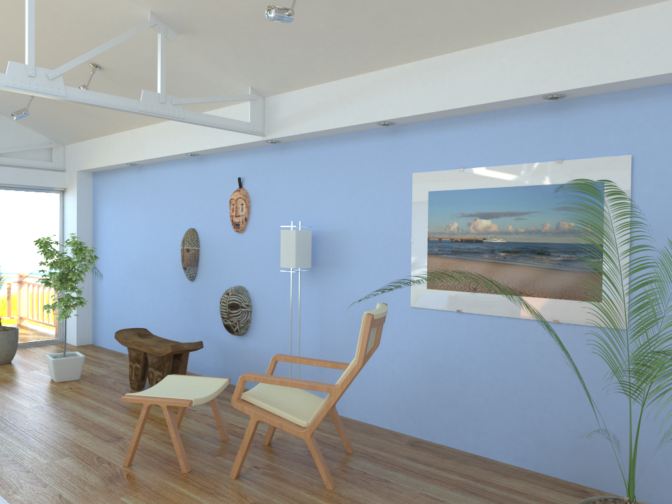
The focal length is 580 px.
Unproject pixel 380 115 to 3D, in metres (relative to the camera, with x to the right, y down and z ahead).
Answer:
(0.31, -0.94, 4.01)

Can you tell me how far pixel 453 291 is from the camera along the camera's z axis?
152 inches

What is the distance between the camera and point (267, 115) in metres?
4.82

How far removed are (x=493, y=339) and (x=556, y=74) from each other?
1611mm

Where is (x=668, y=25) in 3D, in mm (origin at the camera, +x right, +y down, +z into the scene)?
(1607, -1093, 2814)

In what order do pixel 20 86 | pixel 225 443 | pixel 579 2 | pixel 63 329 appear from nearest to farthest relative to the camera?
1. pixel 579 2
2. pixel 20 86
3. pixel 225 443
4. pixel 63 329

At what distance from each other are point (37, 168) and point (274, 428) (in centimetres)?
529

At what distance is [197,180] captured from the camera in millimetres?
5859

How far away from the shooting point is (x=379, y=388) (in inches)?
169

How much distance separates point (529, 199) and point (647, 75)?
913 mm

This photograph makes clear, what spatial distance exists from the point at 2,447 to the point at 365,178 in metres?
3.06

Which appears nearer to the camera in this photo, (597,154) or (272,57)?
(597,154)

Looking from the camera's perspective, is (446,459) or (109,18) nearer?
(446,459)

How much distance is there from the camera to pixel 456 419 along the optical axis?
385 centimetres

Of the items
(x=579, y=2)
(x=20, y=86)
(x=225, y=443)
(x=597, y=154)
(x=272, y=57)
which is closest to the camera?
(x=579, y=2)

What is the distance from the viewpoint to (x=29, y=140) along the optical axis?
7.24 m

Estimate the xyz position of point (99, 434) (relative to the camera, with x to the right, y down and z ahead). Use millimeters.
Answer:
(-1646, 1271, 4048)

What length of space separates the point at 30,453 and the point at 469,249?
308 centimetres

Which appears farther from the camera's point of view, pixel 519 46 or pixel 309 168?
pixel 309 168

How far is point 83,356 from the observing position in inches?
220

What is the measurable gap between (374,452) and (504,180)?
75.6 inches

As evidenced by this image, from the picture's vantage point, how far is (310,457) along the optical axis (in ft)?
12.1

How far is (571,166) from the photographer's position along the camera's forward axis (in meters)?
3.32
